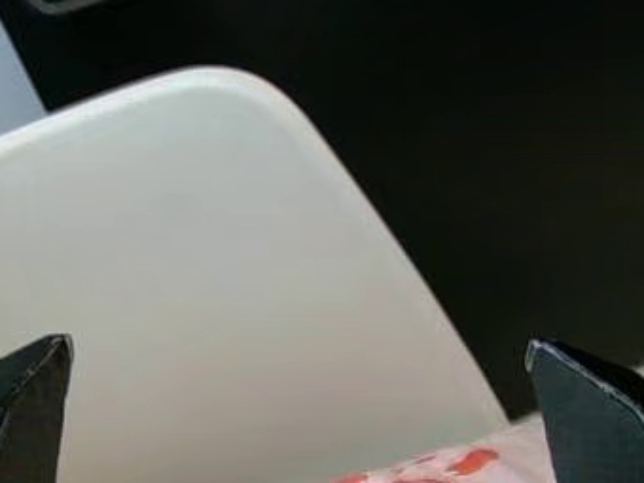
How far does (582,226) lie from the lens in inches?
34.43

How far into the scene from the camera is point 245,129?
15.49 inches

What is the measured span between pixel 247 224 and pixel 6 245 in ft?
0.412

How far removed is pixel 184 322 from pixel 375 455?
0.135 meters

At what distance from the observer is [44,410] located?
3.58 inches

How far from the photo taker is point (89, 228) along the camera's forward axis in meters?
0.393

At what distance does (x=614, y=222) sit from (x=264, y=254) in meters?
0.598

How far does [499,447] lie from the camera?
0.406 metres

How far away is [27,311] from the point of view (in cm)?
39.0

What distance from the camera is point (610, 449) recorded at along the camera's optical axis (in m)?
0.092

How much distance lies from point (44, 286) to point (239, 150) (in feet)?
0.411

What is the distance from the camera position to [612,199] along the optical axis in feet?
2.856

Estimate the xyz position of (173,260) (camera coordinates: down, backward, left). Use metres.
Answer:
(0.010, -0.404, 0.080)

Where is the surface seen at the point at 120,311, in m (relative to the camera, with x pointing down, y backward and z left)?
(0.038, -0.405, 0.109)

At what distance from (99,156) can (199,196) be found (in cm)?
5.5

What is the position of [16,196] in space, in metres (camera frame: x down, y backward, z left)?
(-0.024, -0.382, 0.157)

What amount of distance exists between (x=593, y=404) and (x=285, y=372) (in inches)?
13.32

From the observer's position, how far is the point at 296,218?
406 mm
